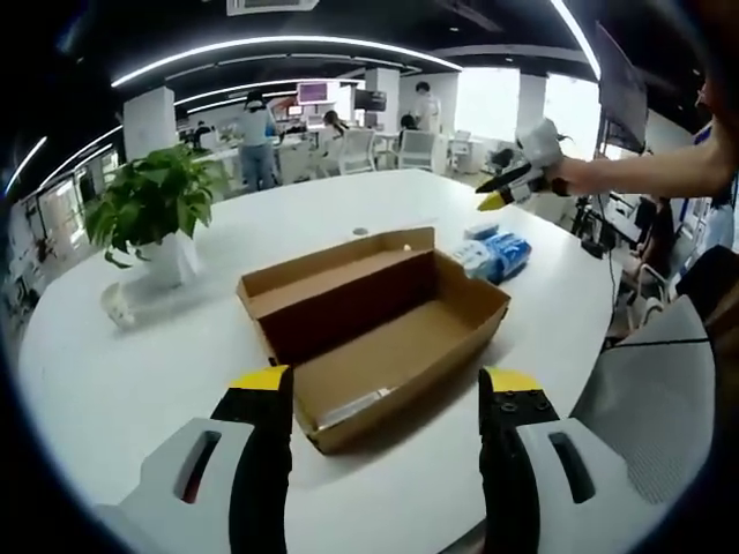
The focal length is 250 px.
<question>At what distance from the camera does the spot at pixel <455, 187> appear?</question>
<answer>roughly 104.5 cm</answer>
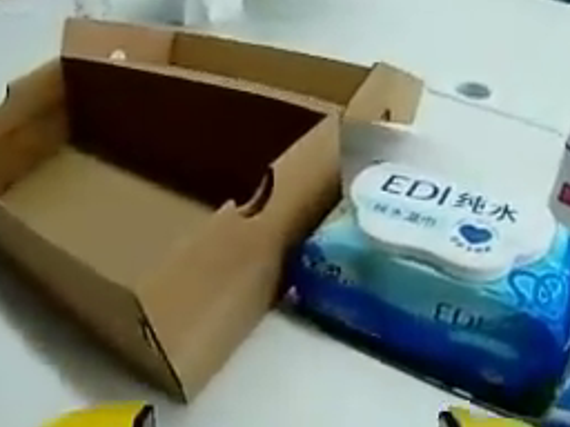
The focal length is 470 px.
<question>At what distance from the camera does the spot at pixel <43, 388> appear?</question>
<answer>roughly 22.8 cm</answer>
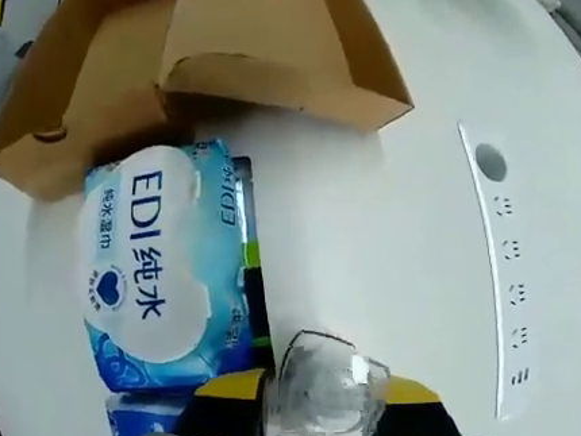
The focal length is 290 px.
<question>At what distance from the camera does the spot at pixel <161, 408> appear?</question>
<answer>roughly 11.9 cm</answer>
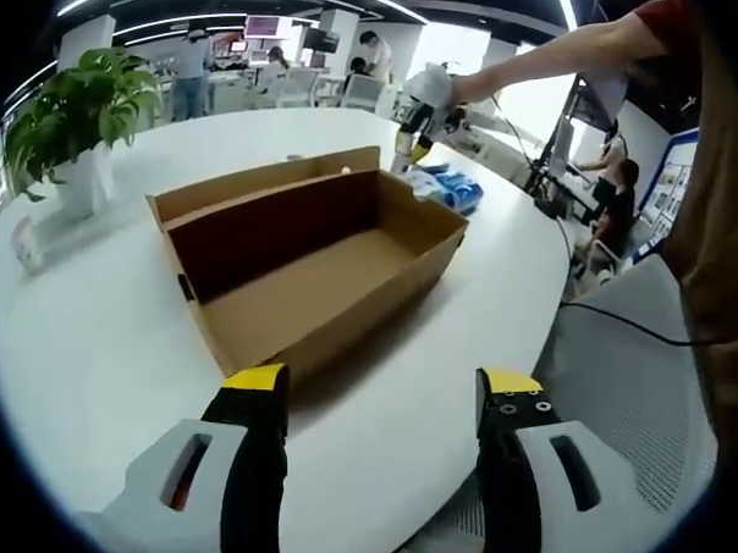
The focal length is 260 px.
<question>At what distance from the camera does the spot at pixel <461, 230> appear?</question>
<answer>roughly 27.9 cm</answer>
